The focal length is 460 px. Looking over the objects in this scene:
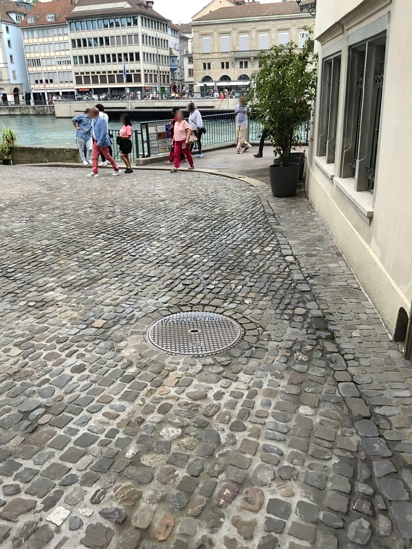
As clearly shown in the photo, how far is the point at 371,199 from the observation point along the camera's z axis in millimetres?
4387

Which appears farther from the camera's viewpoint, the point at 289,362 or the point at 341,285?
the point at 341,285

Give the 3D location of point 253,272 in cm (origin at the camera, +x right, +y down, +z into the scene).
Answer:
(47, 4, 446)

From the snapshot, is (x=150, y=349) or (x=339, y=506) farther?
(x=150, y=349)

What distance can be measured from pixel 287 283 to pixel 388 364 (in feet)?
4.74

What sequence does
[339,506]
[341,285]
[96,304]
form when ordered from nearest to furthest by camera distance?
[339,506]
[96,304]
[341,285]

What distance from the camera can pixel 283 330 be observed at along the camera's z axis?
11.0 feet

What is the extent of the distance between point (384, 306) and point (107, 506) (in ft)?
8.14

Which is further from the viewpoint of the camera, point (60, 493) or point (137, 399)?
point (137, 399)

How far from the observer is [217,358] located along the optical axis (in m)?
3.01

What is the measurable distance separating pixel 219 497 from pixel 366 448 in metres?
0.78

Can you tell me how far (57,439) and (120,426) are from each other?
0.30 m

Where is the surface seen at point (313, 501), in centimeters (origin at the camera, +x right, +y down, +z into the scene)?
(45, 97, 190)

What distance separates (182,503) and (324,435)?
0.81 metres

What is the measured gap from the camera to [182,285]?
4.20 meters

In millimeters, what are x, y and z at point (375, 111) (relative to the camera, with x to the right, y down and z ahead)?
(1754, -1617, 4703)

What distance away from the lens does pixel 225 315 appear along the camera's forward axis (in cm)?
362

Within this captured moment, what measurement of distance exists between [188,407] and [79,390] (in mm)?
662

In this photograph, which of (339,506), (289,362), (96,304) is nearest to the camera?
(339,506)

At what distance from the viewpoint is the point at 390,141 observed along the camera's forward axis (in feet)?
11.2

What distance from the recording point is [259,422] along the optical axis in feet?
7.78

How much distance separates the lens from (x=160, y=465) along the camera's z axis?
2084 mm

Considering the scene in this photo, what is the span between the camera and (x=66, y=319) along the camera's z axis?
3562mm
